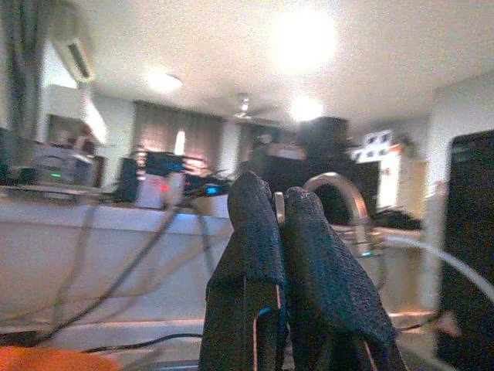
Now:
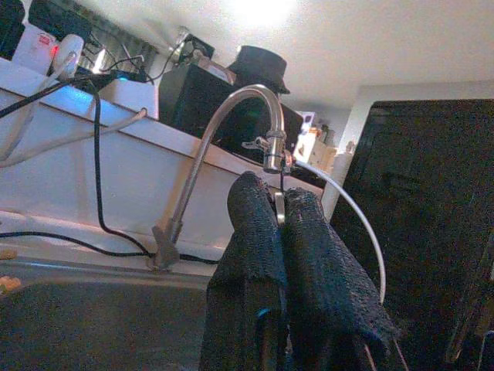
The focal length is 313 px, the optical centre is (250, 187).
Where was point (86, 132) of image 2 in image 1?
[198, 245]
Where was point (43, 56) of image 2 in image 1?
[157, 194]
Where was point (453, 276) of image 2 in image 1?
out of view
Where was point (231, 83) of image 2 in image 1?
[302, 158]
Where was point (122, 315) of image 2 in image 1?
out of view
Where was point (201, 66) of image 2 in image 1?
[272, 154]
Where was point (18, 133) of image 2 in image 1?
[153, 260]
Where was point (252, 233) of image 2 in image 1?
on the gripper
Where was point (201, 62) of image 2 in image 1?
[271, 150]
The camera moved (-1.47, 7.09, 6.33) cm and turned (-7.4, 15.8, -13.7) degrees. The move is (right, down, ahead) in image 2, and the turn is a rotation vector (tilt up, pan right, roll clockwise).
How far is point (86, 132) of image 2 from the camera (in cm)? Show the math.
Match in image 1: (198, 245)
Lens distortion: small
Corrected for the turn = (198, 245) rotated by (7.4, -15.8, 13.7) degrees = (96, 182)
Parallax in y = 182 - 132 = 50 px
Pixels from centre = 182 - 187 = -5 px
Depth = (focal length * move down - pixels from centre * move ahead) / parallax = (313 * 7.09 - (-5) * 6.33) / 50 = (2219.17 - (-31.65)) / 50 = 2250.82 / 50 = 45.0 cm
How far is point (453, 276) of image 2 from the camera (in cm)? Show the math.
Match in image 1: out of view, so can't triangulate
Estimated depth: about 49.2 cm
